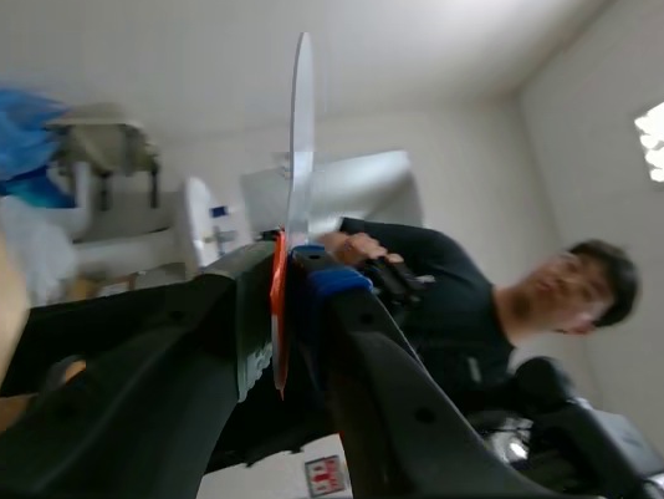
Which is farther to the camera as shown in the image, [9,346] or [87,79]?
[87,79]

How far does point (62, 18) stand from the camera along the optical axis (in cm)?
136.9

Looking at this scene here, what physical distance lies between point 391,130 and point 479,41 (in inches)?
27.72

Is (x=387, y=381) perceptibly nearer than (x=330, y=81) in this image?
Yes

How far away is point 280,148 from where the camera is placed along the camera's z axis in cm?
254.6

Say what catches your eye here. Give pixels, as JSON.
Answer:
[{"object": "thin pale strip", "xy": [301, 127]}]

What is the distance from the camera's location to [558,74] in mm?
2249

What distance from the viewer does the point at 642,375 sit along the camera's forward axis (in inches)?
83.48

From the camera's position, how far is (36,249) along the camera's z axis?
189.7cm

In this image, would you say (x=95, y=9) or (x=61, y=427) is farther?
(x=95, y=9)

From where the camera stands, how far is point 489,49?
205.4 cm

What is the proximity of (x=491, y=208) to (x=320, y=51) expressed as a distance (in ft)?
4.24

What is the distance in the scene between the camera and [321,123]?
2.55 m

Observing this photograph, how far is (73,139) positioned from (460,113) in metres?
1.88

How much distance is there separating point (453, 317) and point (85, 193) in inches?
74.25

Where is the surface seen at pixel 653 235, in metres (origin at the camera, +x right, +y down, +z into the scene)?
(1.261, -0.054, 1.885)

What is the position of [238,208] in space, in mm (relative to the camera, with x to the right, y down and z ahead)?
(-490, -214, 2547)

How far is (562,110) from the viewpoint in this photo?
7.491ft
